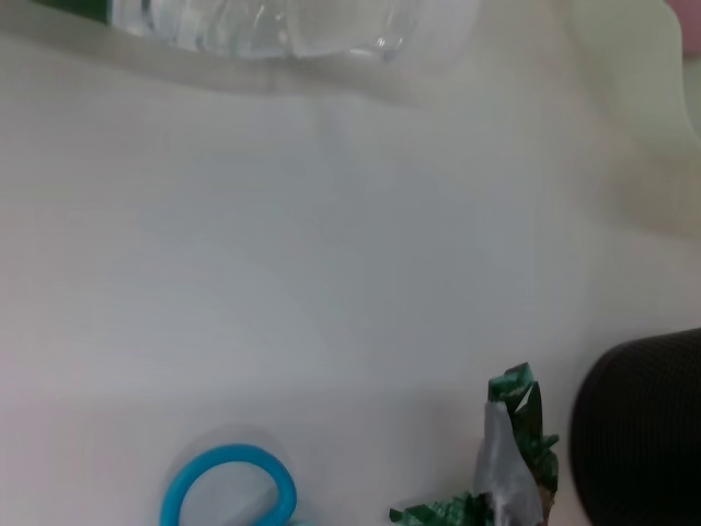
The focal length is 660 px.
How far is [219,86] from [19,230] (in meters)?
0.070

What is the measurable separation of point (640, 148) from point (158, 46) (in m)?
0.178

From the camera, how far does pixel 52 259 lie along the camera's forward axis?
169 mm

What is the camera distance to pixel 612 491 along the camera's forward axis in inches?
7.34

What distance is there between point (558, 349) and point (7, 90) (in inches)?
7.05

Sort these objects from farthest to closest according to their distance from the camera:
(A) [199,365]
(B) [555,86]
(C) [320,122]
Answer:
(B) [555,86], (C) [320,122], (A) [199,365]

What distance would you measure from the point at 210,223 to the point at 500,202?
0.098 m

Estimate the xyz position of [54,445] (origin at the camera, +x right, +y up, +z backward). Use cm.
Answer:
(-7.2, -4.3, -15.9)

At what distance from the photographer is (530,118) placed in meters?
0.240

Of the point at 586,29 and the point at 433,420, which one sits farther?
the point at 586,29

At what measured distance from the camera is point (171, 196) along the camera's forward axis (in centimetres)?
18.5

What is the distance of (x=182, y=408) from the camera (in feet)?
0.561

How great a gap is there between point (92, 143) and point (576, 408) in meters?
0.161

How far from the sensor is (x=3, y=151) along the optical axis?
17.2 centimetres

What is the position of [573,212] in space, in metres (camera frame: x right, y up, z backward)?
(0.076, 0.019, -0.236)

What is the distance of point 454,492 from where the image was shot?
7.55 inches

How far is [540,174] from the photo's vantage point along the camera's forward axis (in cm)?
23.5

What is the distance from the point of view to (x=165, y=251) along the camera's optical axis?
180 millimetres

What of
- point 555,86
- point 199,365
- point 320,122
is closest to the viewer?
point 199,365

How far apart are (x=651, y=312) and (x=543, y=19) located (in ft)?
0.384

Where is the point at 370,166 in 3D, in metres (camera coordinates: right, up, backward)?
(0.004, 0.031, -0.211)

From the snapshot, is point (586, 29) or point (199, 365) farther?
point (586, 29)
